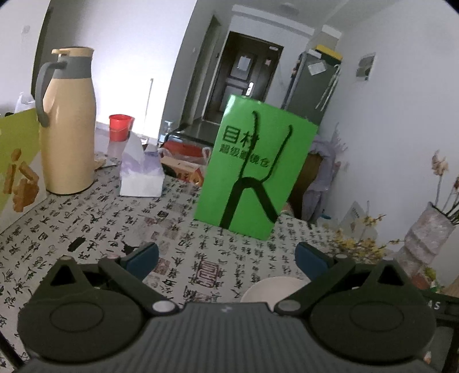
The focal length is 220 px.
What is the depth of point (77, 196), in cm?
40.6
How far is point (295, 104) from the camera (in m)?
2.738
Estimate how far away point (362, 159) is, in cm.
153.5
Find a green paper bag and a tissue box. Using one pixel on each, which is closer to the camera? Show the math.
Green paper bag: pixel (262, 147), depth ≈ 39.7 cm
Tissue box: pixel (140, 174), depth ≈ 45.7 cm
Compare the depths: 39.7 < 45.7
Answer: green paper bag
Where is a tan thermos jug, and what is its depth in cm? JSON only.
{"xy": [66, 112], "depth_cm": 31.5}
